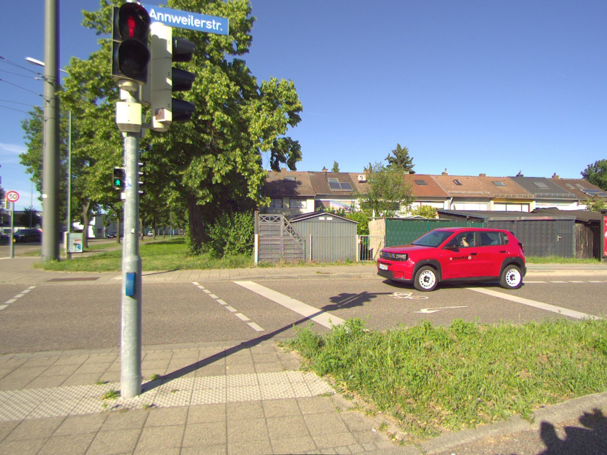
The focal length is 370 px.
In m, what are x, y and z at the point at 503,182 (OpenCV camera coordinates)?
(23.37, -5.06, 43.35)

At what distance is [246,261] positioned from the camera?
1317cm

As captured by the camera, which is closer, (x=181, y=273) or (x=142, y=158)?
(x=142, y=158)

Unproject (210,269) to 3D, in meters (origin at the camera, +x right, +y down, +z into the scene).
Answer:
(-2.88, 1.24, 11.62)

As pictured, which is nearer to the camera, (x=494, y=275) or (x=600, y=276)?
(x=494, y=275)

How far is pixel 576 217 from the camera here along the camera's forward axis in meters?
17.8

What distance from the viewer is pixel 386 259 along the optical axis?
9.83m

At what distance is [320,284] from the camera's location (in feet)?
30.0

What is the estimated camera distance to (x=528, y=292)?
8637 mm

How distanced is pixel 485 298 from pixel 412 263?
72.4 inches

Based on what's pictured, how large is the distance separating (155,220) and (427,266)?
67.6 m

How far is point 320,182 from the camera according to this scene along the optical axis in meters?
40.2

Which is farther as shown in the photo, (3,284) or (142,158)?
(3,284)

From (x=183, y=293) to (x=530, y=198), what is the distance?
44058 millimetres

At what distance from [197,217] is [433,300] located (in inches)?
476

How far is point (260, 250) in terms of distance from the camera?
13.6 m

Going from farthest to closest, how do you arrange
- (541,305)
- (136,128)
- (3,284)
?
(3,284) → (541,305) → (136,128)

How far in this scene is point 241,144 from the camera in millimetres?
13176

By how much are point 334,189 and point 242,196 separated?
1690 centimetres

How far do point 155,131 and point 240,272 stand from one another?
17.5 ft

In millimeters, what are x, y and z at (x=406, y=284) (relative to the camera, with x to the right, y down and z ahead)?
(2569, 1376, 9297)

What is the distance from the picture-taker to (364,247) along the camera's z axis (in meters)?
17.3

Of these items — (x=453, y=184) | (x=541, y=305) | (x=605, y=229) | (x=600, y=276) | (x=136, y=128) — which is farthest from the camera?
(x=453, y=184)
